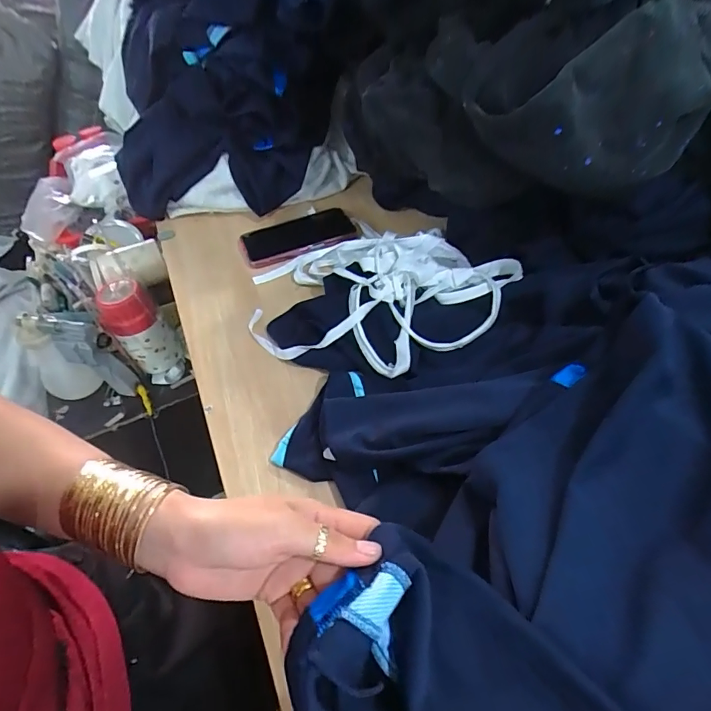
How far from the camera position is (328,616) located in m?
0.223

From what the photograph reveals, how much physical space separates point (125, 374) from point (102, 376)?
47mm

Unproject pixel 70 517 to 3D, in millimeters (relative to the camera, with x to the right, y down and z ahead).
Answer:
(-175, 100, 271)

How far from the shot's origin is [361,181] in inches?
29.20

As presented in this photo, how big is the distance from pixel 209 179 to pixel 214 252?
0.356 ft

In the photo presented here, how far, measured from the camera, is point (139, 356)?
908mm

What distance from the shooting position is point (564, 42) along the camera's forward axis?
1.314 feet

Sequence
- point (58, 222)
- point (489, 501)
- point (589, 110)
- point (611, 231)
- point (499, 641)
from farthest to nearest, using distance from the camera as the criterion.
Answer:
1. point (58, 222)
2. point (611, 231)
3. point (589, 110)
4. point (489, 501)
5. point (499, 641)

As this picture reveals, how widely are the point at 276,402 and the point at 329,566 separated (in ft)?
0.780

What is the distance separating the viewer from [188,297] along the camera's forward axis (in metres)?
0.564

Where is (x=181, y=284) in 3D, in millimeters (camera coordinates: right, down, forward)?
(-231, -95, 585)

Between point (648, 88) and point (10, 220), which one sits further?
point (10, 220)

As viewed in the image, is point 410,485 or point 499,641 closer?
point 499,641

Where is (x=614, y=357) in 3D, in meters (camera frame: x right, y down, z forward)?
(0.192, 0.001, 0.326)

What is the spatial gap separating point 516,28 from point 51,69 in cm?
230.9

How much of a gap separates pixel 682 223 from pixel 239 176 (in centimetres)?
58.8

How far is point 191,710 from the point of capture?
315mm

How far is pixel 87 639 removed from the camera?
0.994 ft

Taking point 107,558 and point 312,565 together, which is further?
point 107,558

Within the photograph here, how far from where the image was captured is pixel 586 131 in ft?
1.350

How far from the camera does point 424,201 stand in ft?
2.174

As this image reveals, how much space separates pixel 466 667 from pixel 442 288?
0.375 m

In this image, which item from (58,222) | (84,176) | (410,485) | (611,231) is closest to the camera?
(410,485)
